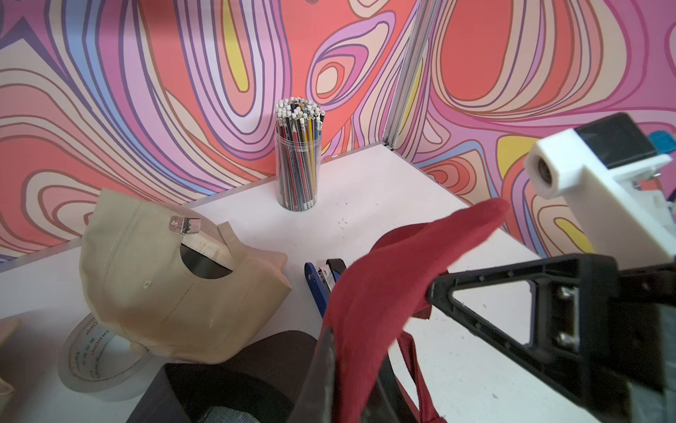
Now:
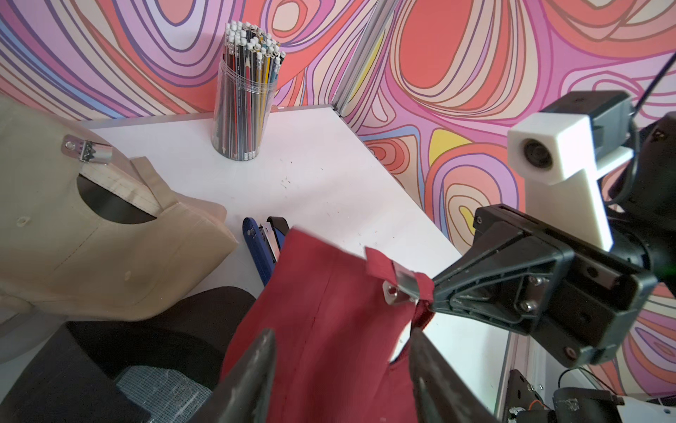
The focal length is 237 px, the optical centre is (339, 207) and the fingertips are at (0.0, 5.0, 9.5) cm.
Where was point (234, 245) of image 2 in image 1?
[288, 289]
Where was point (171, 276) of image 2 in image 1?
[240, 321]
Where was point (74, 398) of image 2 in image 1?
out of view
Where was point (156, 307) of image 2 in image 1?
[229, 351]
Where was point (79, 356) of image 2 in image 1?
[169, 393]
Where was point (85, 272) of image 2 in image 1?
[183, 321]
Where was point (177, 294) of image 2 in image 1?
[245, 338]
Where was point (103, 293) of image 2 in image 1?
[194, 339]
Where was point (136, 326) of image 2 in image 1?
[215, 369]
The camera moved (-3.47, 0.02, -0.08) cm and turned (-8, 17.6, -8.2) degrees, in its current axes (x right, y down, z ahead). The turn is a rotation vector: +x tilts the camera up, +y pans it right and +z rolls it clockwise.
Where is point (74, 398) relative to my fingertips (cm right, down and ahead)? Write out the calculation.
Same point in image 1: out of view, so can't triangulate
Depth ≈ 13.4 cm
Right of the camera ≈ -15.0 cm
Down from the camera ≈ 10.1 cm
From the fingertips = (right, down, depth) - fingertips = (-15.0, 10.1, 13.4) - (0.0, 5.0, 9.5) = (-15.0, 5.1, 3.9) cm
Between the fingers? no
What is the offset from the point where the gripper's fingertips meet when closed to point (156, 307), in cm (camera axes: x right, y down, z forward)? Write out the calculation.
Same point in image 1: (229, 351)
Lens distortion: small
With the camera's turn undone = (229, 351) rotated by (8, -17.6, 8.2) degrees = (114, 311)
Parallax in x = 114 - 156 = -42 px
Pixels from centre = 114 - 339 = -225 px
Depth = (focal length * move right - pixels from centre * move ahead) / parallax = (237 * (-3.47) - (-225) * (-0.08)) / (-42) = (-822.39 - 18) / (-42) = -840.39 / (-42) = 20.0 cm
Right of the camera ≈ -15.5 cm
Down from the camera ≈ 7.9 cm
From the fingertips = (right, down, depth) - fingertips = (-15.5, 7.9, 20.0) - (0.0, 5.0, 9.5) = (-15.5, 2.9, 10.5) cm
Between the fingers? no
